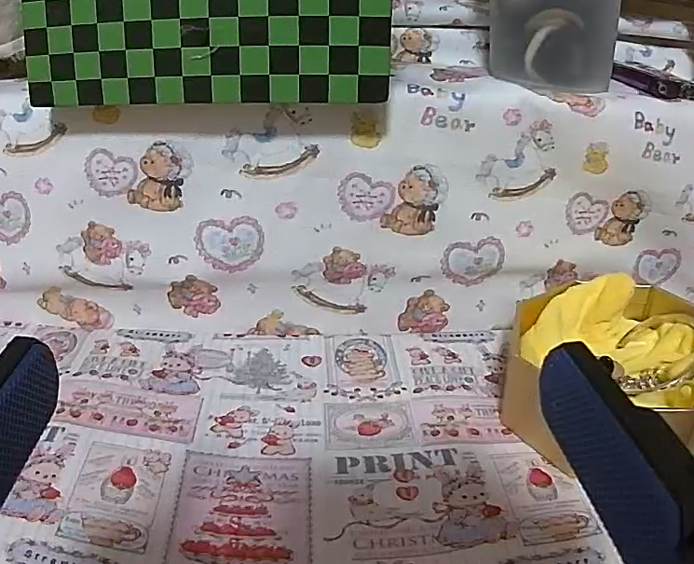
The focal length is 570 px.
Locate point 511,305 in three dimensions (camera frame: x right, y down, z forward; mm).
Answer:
(99, 16, 335)

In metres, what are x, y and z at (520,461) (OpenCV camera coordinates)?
(0.079, 0.084, 0.244)

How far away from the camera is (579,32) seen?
28.0cm

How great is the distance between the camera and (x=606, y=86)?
0.305m

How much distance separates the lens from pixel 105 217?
0.285 metres

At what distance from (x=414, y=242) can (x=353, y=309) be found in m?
0.054

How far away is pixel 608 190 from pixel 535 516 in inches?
7.38

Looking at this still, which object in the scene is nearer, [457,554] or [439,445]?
[457,554]

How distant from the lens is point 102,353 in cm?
29.6

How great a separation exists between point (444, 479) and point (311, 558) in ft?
0.223

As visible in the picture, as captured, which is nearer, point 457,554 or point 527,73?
point 457,554

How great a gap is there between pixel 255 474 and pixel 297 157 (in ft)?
0.501

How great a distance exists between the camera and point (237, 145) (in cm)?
27.5

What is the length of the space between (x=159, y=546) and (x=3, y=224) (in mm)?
203

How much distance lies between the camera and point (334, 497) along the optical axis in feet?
0.740

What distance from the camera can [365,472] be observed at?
0.785 ft

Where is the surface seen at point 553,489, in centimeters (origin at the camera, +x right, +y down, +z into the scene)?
(8.9, 9.2, 22.6)

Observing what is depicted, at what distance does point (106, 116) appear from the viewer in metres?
0.262

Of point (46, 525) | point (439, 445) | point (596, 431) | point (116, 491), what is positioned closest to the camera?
point (596, 431)

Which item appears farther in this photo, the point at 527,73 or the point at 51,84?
the point at 527,73

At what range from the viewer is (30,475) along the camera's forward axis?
209 mm

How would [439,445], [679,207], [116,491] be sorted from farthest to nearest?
[679,207] → [439,445] → [116,491]

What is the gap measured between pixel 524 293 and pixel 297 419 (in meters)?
0.155
